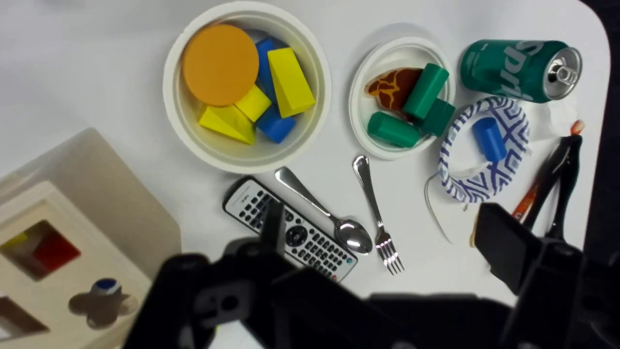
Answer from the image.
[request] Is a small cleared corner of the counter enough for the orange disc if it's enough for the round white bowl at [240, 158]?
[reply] Yes.
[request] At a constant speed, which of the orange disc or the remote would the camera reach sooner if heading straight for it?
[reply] The orange disc.
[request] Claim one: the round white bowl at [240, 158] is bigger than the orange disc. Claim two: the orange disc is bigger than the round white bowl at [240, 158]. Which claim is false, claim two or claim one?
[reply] Claim two.
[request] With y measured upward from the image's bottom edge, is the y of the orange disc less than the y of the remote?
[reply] No.
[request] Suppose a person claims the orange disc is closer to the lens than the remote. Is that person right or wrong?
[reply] Right.
